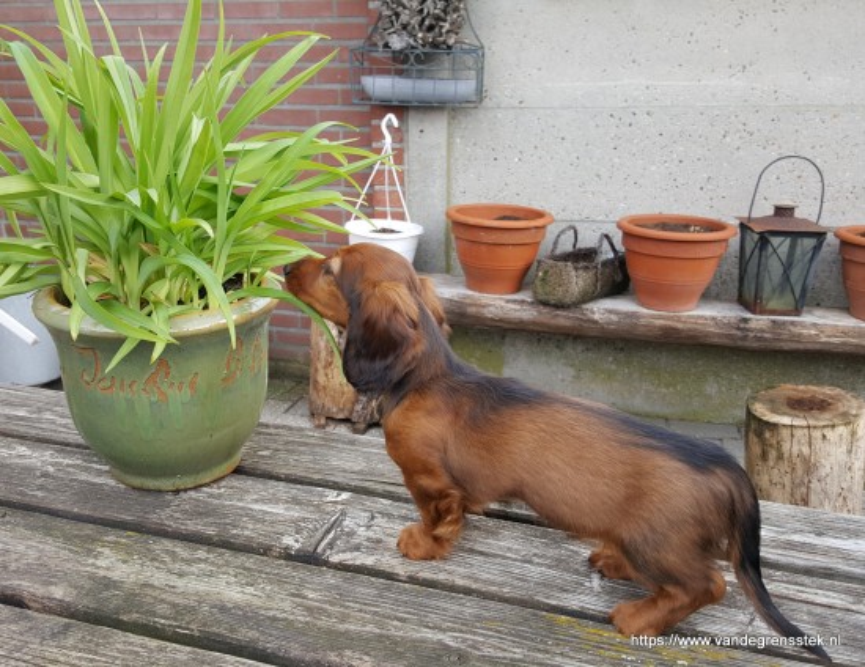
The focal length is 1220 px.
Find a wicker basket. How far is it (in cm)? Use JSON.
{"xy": [579, 272], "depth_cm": 270.8}
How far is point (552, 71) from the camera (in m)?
2.853
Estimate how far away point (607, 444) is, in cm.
158.2
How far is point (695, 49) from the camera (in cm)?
276.5
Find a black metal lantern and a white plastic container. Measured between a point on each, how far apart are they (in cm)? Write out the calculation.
Black metal lantern: pixel (777, 255), depth: about 264.5 cm
White plastic container: pixel (397, 228), depth: about 284.0 cm
Offset in the image plane: about 83.7 cm
Depth offset = 284.0 - 264.5 = 19.5 cm
Straight-line distance = sqrt(offset in the image plane^2 + depth offset^2) = sqrt(83.7^2 + 19.5^2) = 85.9 cm
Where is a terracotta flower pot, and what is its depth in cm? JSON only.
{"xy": [672, 257], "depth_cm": 263.9}
